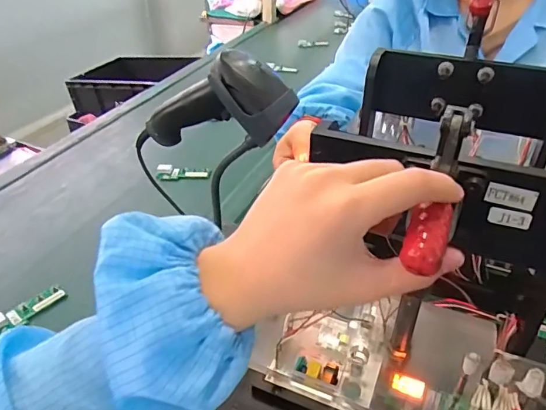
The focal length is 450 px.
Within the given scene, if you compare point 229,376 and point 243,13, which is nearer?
point 229,376

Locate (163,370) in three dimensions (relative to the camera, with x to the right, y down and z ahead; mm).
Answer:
(-53, 80, 218)

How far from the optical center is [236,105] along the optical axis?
0.441m

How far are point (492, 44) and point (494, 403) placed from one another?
24.72 inches

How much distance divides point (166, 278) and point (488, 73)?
0.418 m

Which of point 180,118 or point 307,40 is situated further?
point 307,40

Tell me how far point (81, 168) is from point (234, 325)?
30.01 inches

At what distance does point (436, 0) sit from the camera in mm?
778

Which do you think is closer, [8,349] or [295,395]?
[8,349]

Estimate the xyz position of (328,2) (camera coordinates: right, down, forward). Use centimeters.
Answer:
(23.1, -83.9, 185.4)

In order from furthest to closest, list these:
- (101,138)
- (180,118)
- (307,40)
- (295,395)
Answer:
1. (307,40)
2. (101,138)
3. (180,118)
4. (295,395)

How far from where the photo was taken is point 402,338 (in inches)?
14.38

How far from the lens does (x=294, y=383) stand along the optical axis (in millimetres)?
375

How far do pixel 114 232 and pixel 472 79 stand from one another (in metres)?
0.430

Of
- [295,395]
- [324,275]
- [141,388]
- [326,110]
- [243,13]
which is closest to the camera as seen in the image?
[141,388]

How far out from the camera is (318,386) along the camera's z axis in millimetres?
371

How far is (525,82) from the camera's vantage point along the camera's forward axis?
0.464 metres

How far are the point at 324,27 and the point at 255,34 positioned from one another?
0.241 metres

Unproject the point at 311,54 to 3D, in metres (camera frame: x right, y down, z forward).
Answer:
(0.120, -0.464, 1.382)

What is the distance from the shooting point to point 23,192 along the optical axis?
0.798 metres

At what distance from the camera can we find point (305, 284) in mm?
240

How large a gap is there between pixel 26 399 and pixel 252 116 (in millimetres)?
300

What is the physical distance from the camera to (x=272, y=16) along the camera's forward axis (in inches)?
66.54
